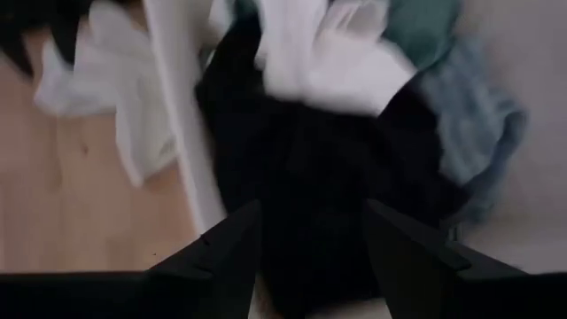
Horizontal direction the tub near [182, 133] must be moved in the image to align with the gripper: right.
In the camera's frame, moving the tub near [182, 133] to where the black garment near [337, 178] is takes 10.0 centimeters right, 2.9 centimeters down and 0.6 centimeters forward.
